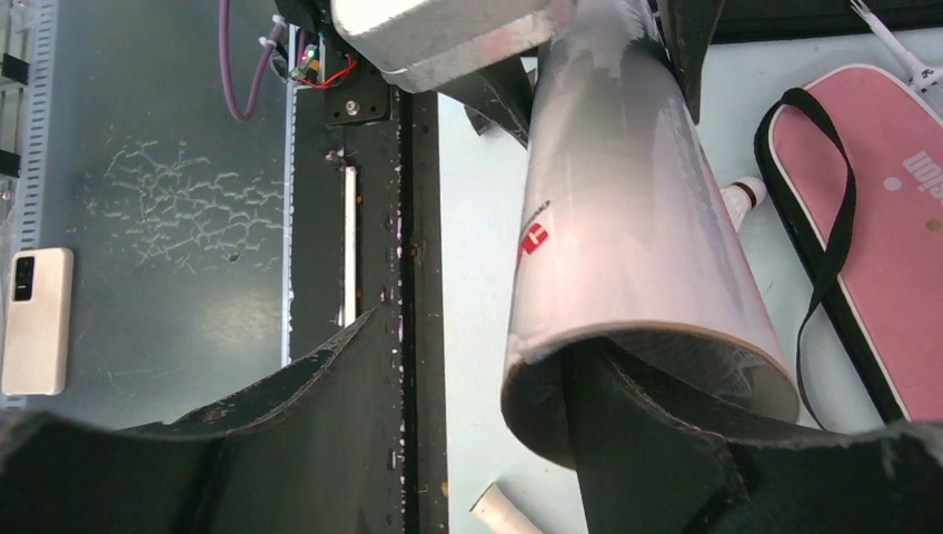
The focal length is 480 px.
**If an object at the centre and the pink cover at pixel [885, 121] were listed from left to right, would the pink cover at pixel [885, 121] be listed after or before the centre object?**
after

**Starting at the middle of the photo, does the path to the pink cover at pixel [885, 121] head away from or towards the right border?**
towards

